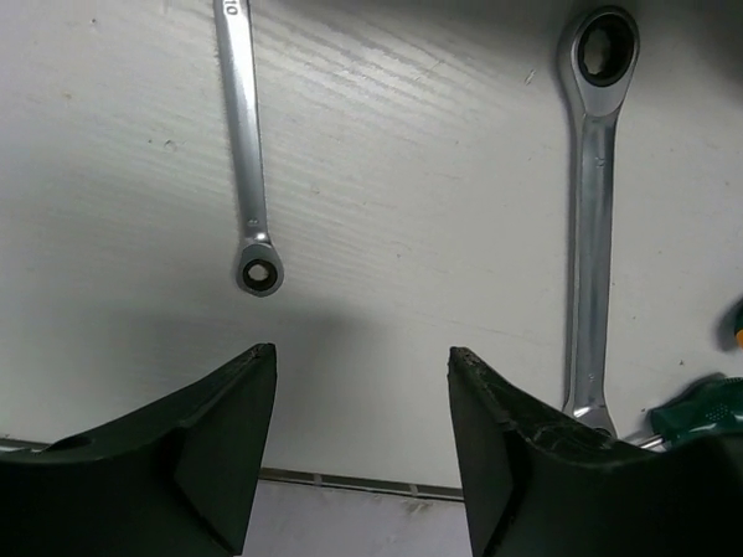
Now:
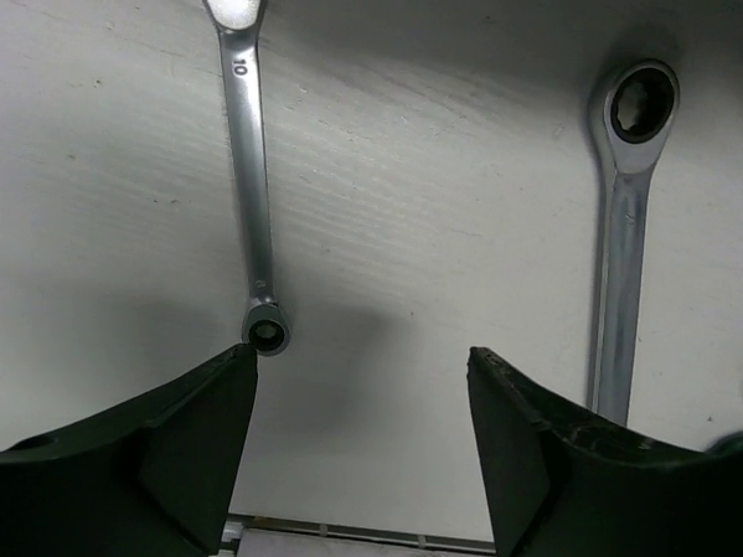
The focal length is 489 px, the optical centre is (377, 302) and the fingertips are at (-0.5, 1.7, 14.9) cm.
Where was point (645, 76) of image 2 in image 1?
[607, 22]
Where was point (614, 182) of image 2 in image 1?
[583, 125]
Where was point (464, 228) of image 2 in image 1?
[446, 171]
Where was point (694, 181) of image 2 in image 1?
[656, 127]
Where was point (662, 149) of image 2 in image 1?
[626, 93]
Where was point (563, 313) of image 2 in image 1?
[541, 256]
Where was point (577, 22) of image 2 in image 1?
out of view
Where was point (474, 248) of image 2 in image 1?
[456, 191]
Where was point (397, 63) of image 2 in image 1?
[380, 10]
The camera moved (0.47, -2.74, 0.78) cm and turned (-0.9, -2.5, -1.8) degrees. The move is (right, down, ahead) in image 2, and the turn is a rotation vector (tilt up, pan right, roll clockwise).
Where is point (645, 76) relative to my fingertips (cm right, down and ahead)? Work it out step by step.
Same point in image 1: (607, 22)
Lens distortion: small
With the camera's turn undone = (607, 22) rotated by (0.9, 2.5, 1.8) degrees = (645, 13)
Disparity in y = 13 − 76 = -63 px
Pixels from centre = 13 − 302 = -289 px
Depth = (focal length × move down − pixels from centre × move ahead) / disparity = (489 × (-2.74) − (-289) × 0.78) / (-63) = (-1339.86 − (-225.42)) / (-63) = -1114.44 / (-63) = 17.7 cm
Right of the camera ≈ 9.8 cm
Down from the camera ≈ -8.4 cm
From the fingertips = (right, down, depth) − fingertips = (9.8, -8.4, 17.7) − (-0.5, 1.7, 14.9) = (10.3, -10.1, 2.8) cm
Between the fingers? no
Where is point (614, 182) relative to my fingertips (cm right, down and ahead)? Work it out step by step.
Same point in image 1: (583, 125)
Lens distortion: small
With the camera's turn undone = (583, 125) rotated by (0.9, 2.5, 1.8) degrees = (616, 120)
Disparity in y = 120 − 182 = -62 px
Pixels from centre = 120 − 302 = -182 px
Depth = (focal length × move down − pixels from centre × move ahead) / disparity = (489 × (-2.74) − (-182) × 0.78) / (-62) = (-1339.86 − (-141.96)) / (-62) = -1197.9 / (-62) = 19.3 cm
Right of the camera = (x − centre x) × depth / focal length = (614 − 377) × 19.3 / 489 = 9.4 cm
Down from the camera = (y − centre y) × depth / focal length = (182 − 302) × 19.3 / 489 = -4.7 cm
From the fingertips = (right, down, depth) − fingertips = (9.4, -4.7, 19.3) − (-0.5, 1.7, 14.9) = (9.9, -6.4, 4.4) cm
Between the fingers? no
